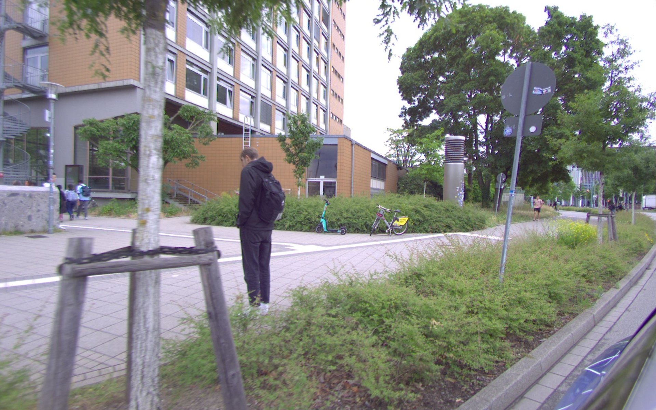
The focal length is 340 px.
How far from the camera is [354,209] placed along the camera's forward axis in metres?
13.7

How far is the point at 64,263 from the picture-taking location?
614cm

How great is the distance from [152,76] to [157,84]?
53 mm

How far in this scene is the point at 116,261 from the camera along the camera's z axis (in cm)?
635

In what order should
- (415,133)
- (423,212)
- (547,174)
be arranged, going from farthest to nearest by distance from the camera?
(415,133) > (547,174) > (423,212)

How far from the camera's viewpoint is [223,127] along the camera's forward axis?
101ft

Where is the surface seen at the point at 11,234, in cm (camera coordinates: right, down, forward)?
(-853, 87, 926)

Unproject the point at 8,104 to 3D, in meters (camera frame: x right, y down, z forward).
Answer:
(-23.15, -6.86, 24.94)

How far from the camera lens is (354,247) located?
9.16 meters

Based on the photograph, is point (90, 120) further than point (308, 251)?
Yes

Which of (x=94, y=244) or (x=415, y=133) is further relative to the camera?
(x=415, y=133)

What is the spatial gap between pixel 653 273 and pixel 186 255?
33.2 feet

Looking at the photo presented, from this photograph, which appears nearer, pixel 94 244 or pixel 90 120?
pixel 94 244

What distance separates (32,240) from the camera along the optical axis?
8.43 m

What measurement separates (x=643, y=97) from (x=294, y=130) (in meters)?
11.7

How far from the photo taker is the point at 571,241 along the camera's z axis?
7.25m

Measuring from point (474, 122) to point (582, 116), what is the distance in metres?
23.0

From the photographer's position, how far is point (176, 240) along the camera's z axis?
9.61 m

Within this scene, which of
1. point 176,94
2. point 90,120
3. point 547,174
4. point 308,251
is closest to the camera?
point 176,94

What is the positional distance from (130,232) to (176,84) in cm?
1104

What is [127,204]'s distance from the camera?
18835mm

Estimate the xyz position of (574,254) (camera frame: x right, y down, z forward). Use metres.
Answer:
(4.43, 0.91, 5.98)

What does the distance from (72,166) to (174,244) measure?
14195 millimetres
